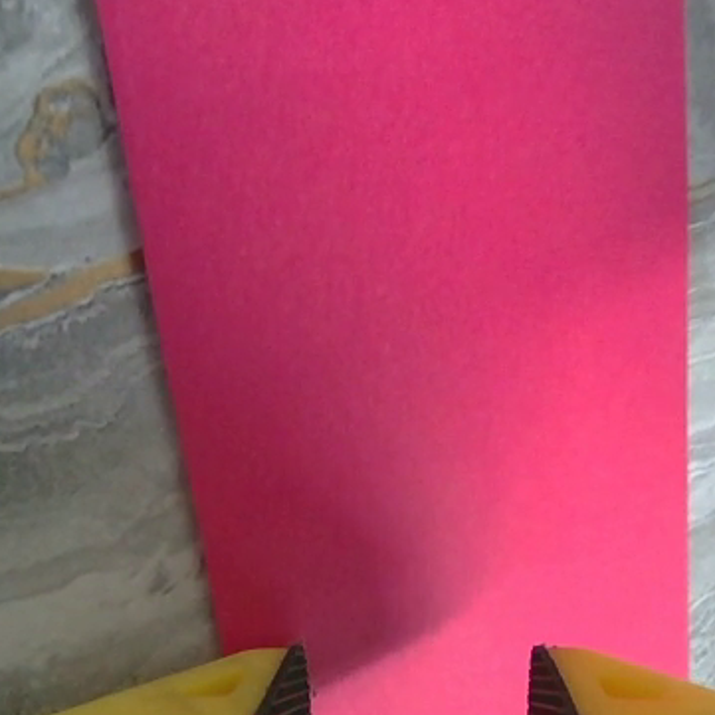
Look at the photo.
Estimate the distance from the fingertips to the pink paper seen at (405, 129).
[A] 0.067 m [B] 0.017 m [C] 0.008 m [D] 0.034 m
A
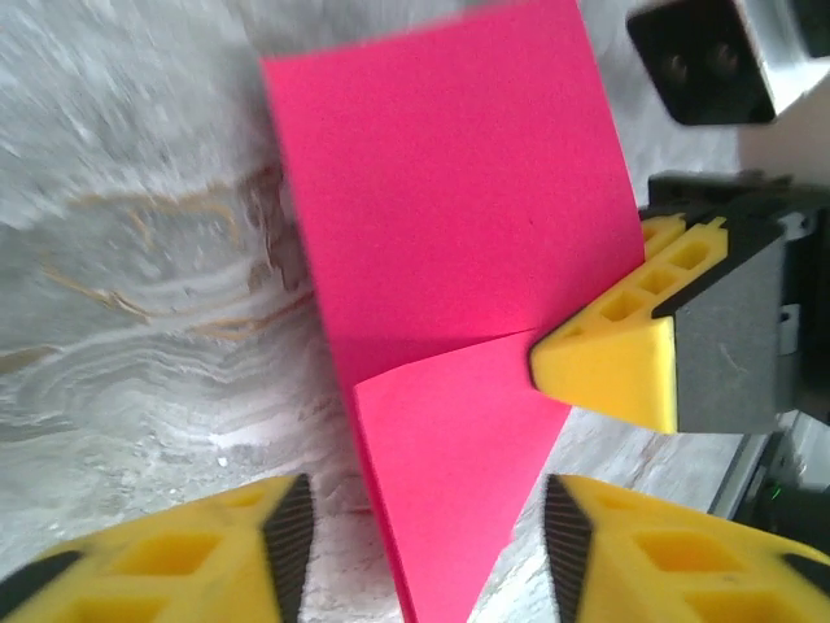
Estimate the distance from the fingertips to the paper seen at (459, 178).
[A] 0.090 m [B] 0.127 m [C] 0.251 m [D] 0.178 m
A
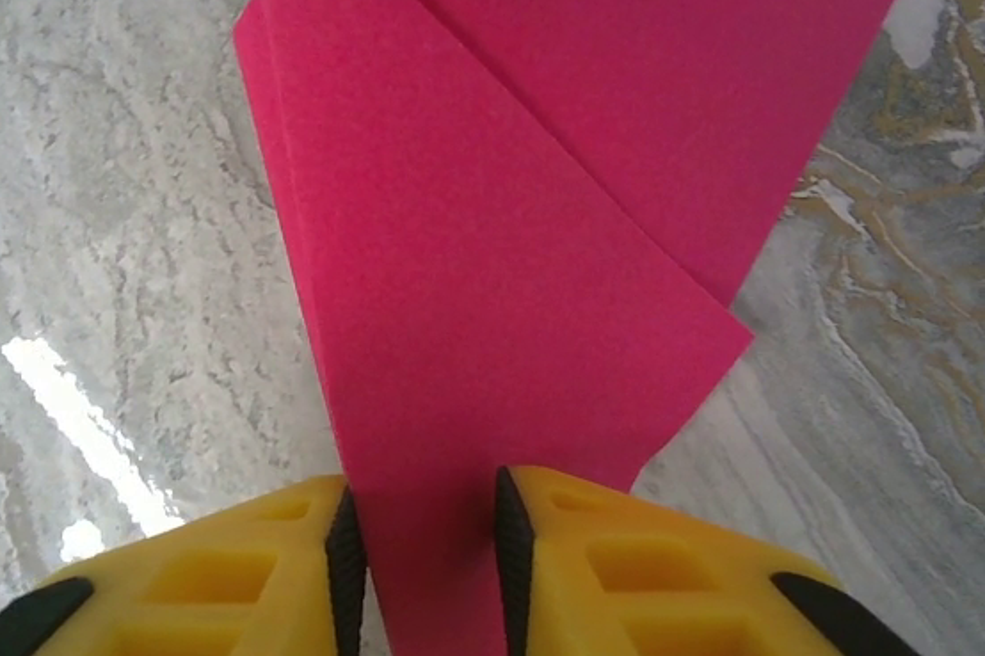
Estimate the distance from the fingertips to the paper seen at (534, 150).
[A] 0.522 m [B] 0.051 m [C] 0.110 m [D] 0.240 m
B
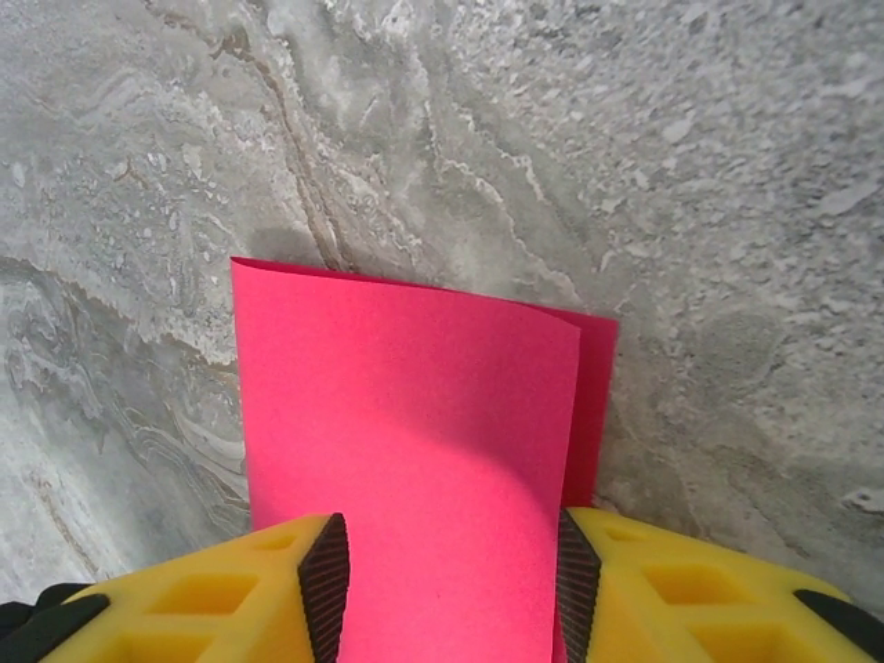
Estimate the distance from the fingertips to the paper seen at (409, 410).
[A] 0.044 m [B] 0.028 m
B
